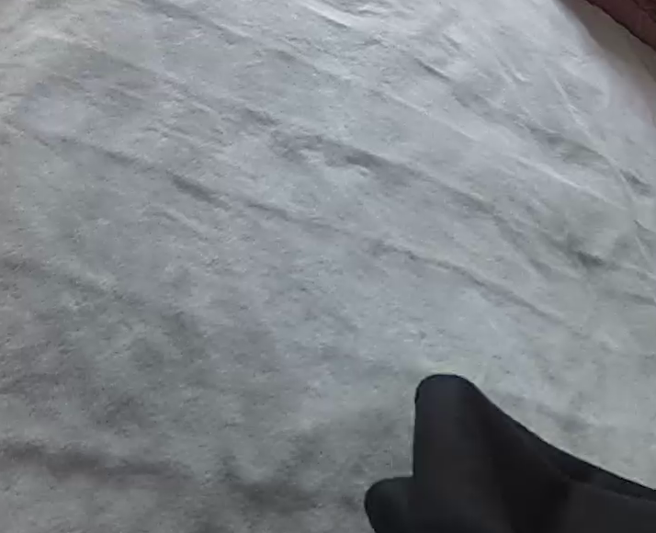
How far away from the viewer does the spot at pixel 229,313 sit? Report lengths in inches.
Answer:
Roughly 9.1 in.
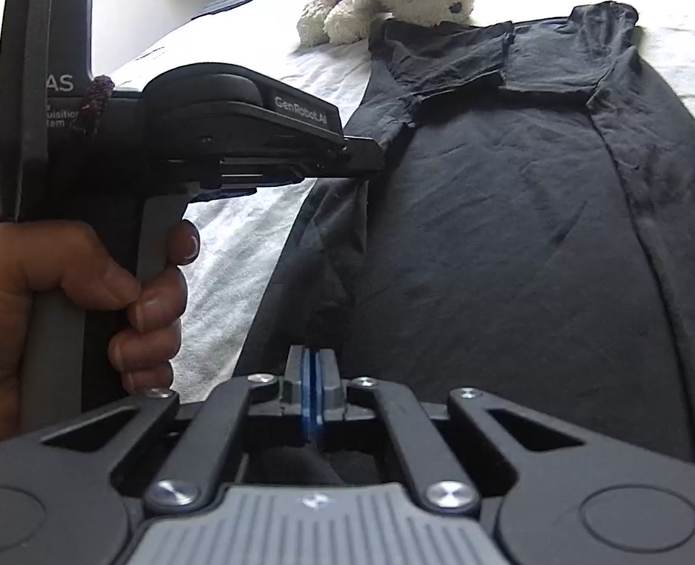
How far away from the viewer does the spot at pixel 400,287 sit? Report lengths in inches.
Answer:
Roughly 9.0 in.
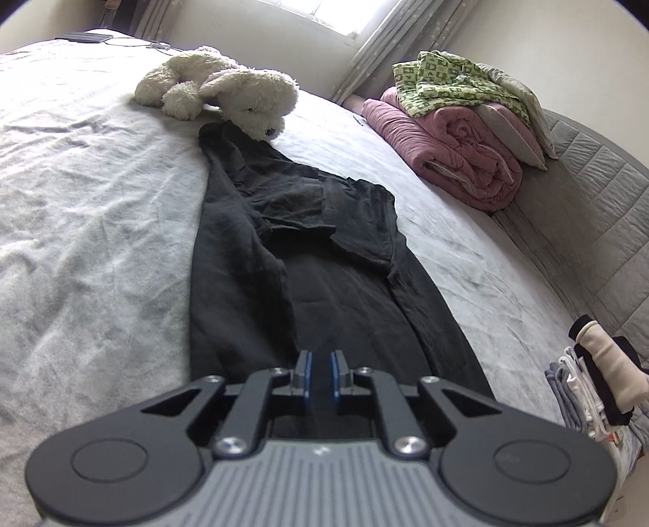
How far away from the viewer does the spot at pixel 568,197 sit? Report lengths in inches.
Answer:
Roughly 32.5 in.
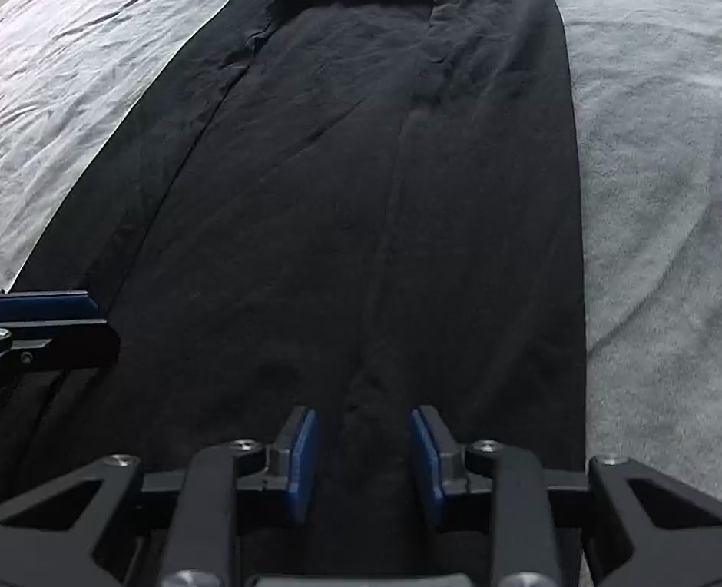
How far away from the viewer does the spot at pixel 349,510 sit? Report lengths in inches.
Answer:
Roughly 5.8 in.
